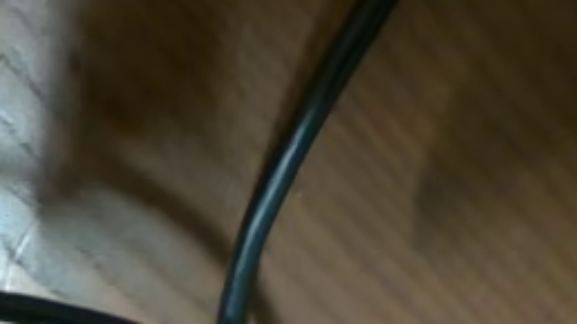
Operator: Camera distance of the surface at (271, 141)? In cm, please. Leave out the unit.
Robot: 12.0
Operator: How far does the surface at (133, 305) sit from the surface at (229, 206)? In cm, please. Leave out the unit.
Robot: 2.5
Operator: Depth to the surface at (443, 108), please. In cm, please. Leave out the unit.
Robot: 12.3
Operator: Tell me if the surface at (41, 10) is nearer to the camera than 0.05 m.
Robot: No
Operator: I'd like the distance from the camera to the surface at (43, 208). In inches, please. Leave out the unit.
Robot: 4.6
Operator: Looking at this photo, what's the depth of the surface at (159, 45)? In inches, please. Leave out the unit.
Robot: 4.4
